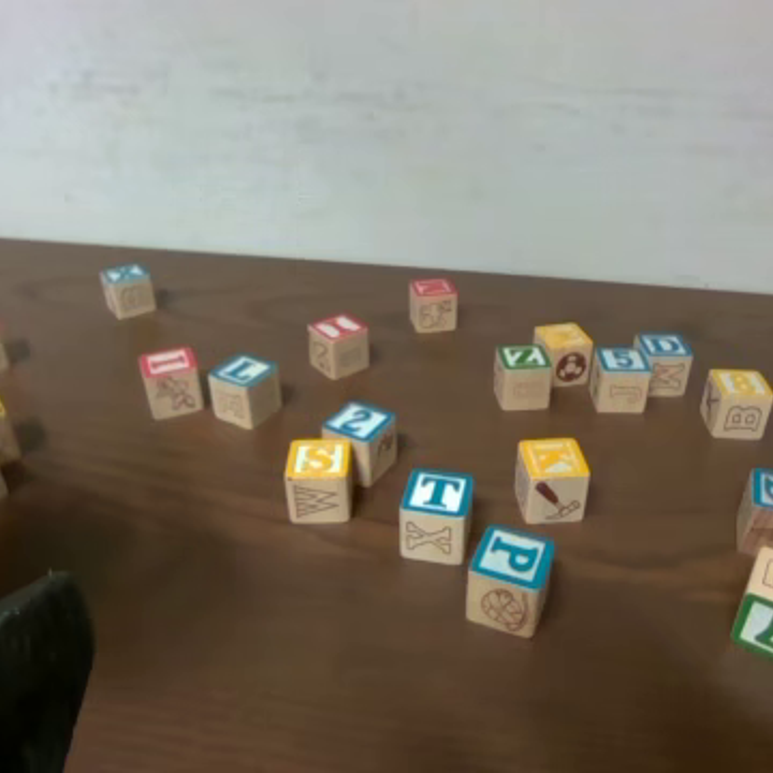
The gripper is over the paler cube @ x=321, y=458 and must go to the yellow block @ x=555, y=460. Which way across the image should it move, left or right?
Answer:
right
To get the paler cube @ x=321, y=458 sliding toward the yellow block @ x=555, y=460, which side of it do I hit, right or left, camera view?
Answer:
left
